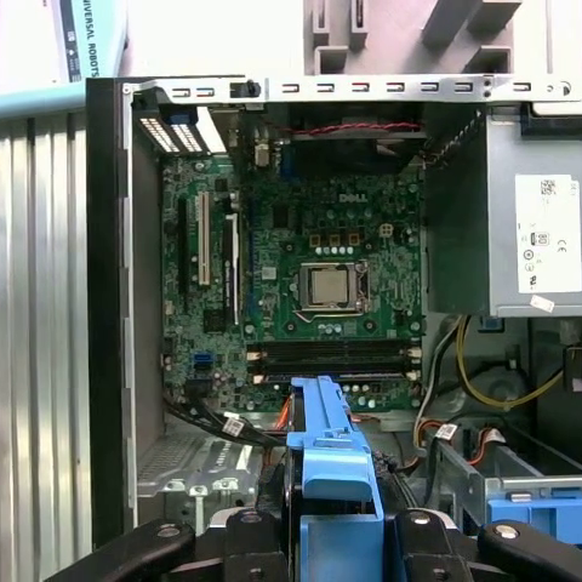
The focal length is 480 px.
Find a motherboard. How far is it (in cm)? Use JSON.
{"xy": [292, 278], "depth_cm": 45.2}
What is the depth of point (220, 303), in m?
0.45
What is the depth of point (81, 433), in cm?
46.7
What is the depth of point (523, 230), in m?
0.32
